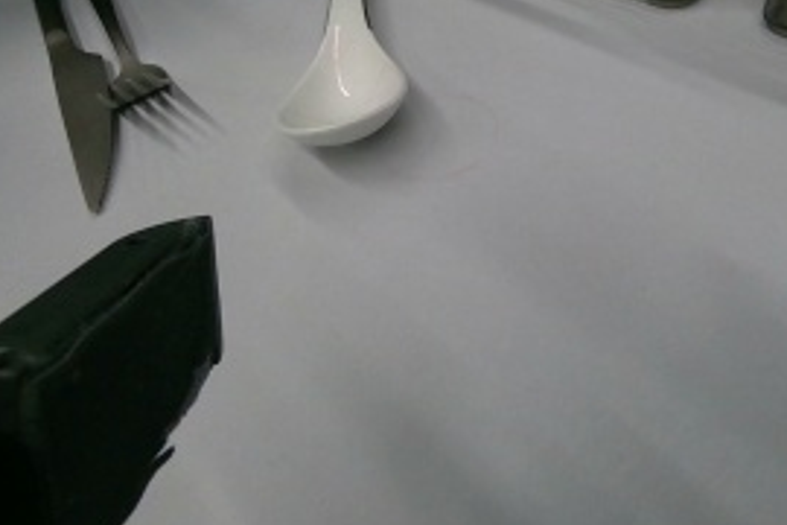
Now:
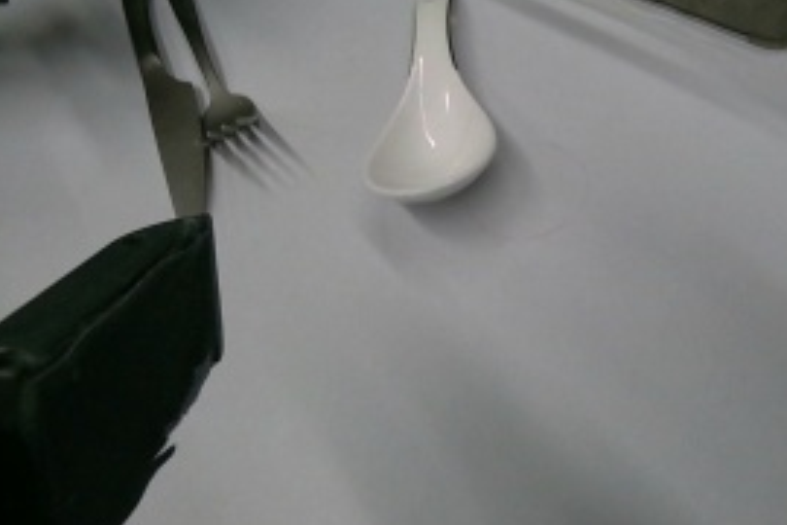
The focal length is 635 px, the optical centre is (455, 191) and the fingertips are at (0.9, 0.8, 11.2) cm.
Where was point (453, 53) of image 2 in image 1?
[368, 18]
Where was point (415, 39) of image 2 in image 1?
[330, 6]
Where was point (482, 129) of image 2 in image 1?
[393, 78]
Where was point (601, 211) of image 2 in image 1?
[510, 151]
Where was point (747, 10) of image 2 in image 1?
out of view
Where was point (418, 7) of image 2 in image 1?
out of view
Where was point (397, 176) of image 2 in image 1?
[308, 120]
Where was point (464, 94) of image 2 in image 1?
[377, 50]
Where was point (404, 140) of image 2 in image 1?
[317, 91]
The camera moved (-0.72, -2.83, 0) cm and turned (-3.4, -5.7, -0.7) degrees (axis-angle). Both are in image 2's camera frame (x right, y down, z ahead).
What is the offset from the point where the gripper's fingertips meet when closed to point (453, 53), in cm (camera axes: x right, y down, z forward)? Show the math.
Same point in image 1: (368, 18)
Lens distortion: small
Without the rotation = (368, 18) rotated by (3.4, 5.7, 0.7) degrees = (433, -22)
Shift in y = -22 - 53 = -75 px
Pixels from centre = -22 - 191 = -213 px
Depth = (focal length · move down - pixels from centre · move ahead) / shift = (635 · (-2.83) - (-213) · 0) / (-75) = (-1797.05 - 0) / (-75) = -1797.05 / (-75) = 24.0 cm
Right of the camera = (x - centre x) · depth / focal length = (453 - 455) · 24.0 / 635 = -0.1 cm
Down from the camera = (y - centre y) · depth / focal length = (53 - 191) · 24.0 / 635 = -5.2 cm
Offset = (right, down, depth) - fingertips = (-0.1, -5.2, 24.0) - (0.9, 0.8, 11.2) = (-1.0, -6.0, 12.8) cm
Would the fingertips close on that exact spot? no
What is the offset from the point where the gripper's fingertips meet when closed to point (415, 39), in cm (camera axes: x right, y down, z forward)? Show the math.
Same point in image 1: (330, 6)
Lens distortion: small
Without the rotation = (330, 6) rotated by (3.4, 5.7, 0.7) degrees = (395, -34)
Shift in y = -34 - 39 = -73 px
Pixels from centre = -34 - 191 = -225 px
Depth = (focal length · move down - pixels from centre · move ahead) / shift = (635 · (-2.83) - (-225) · 0) / (-73) = (-1797.05 - 0) / (-73) = -1797.05 / (-73) = 24.6 cm
Right of the camera = (x - centre x) · depth / focal length = (415 - 455) · 24.6 / 635 = -1.5 cm
Down from the camera = (y - centre y) · depth / focal length = (39 - 191) · 24.6 / 635 = -5.9 cm
Offset = (right, down, depth) - fingertips = (-1.5, -5.9, 24.6) - (0.9, 0.8, 11.2) = (-2.4, -6.7, 13.4) cm
Would the fingertips close on that exact spot? no
